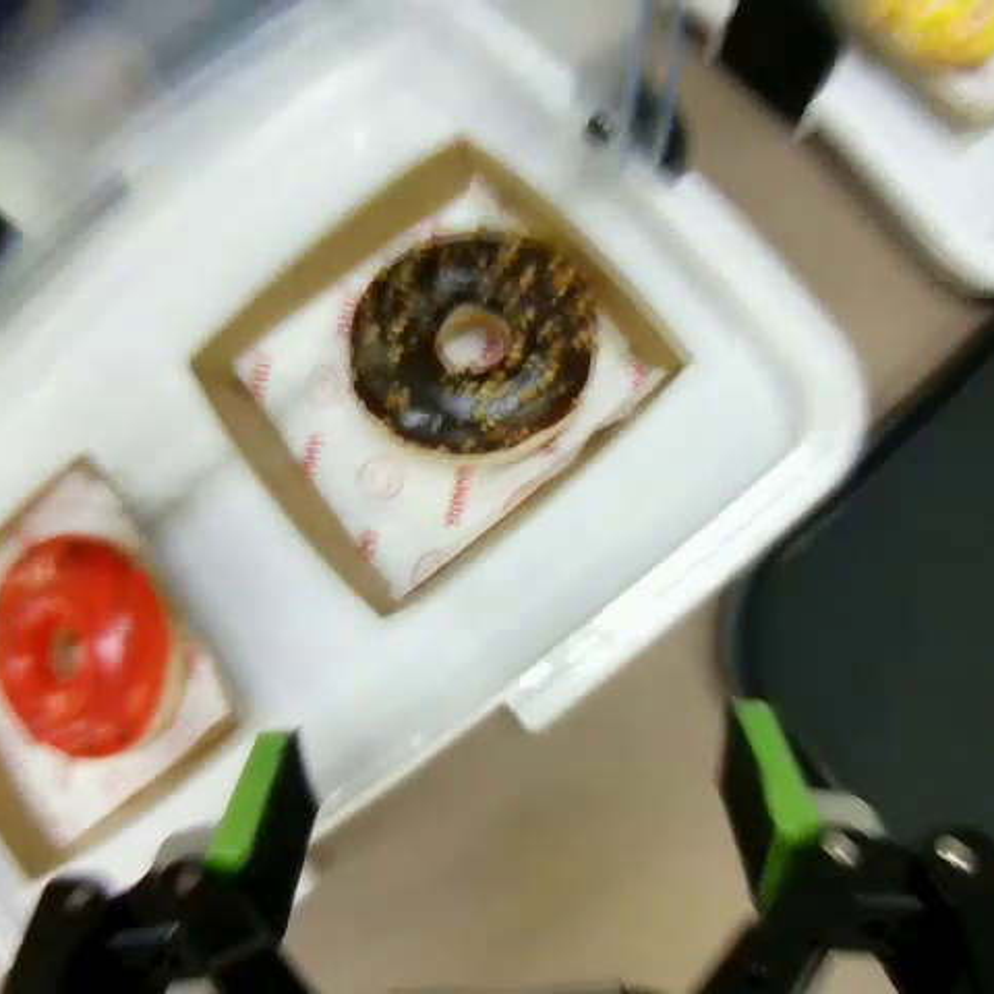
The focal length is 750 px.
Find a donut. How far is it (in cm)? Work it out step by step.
Pixel: (506, 284)
Endpoints: (351, 344), (597, 344)
Size in pixels = 597 − 351 = 246 px
True size ≈ 9.0 cm
Depth = focal length × true size ÷ size in pixels = 750 × 9.0 ÷ 246 = 27.4 cm
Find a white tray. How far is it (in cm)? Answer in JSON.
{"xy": [367, 83], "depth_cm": 32.1}
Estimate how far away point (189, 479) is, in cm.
30.5
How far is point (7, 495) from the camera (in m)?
0.318
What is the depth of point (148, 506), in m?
0.306
